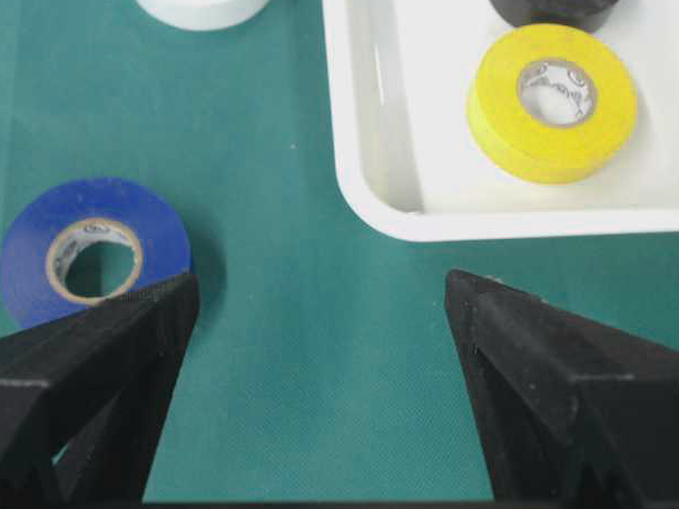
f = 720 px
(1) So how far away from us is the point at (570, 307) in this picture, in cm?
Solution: 31.3
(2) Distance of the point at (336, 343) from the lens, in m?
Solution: 0.298
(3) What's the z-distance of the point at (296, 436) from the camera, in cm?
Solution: 28.2
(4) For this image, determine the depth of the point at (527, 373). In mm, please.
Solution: 104
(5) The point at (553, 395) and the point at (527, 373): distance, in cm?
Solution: 1.0
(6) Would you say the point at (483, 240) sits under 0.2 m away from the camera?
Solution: No
